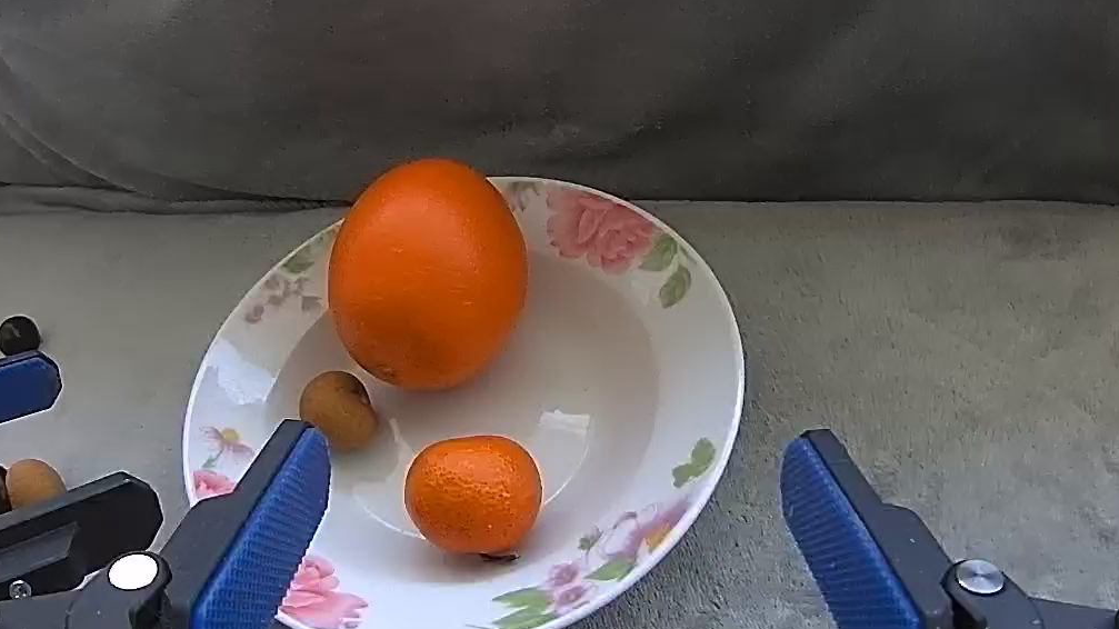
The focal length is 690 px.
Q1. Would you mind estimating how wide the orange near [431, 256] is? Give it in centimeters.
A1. roughly 6.4 centimeters

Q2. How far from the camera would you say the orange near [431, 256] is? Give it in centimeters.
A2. roughly 20.0 centimeters

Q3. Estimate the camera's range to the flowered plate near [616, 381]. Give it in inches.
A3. roughly 8.5 inches

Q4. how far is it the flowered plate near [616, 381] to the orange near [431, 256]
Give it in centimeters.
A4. roughly 7.1 centimeters

